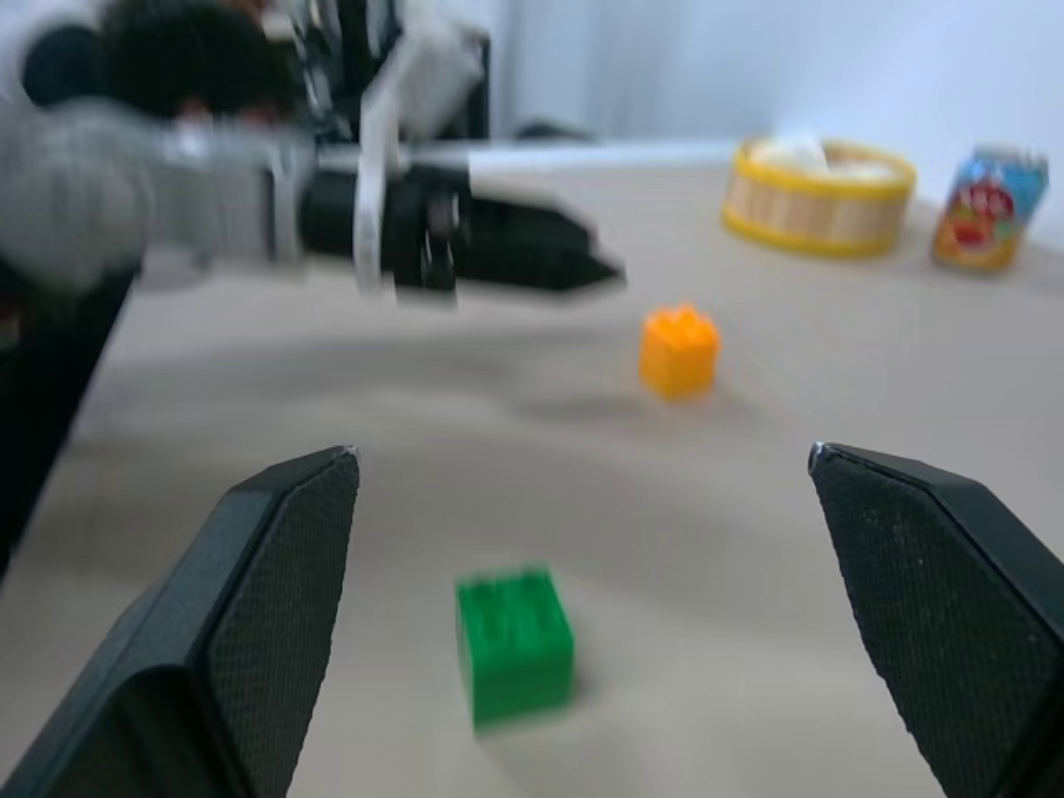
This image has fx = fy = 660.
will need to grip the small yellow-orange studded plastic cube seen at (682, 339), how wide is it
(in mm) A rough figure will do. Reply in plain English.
Around 41 millimeters, I'd say.
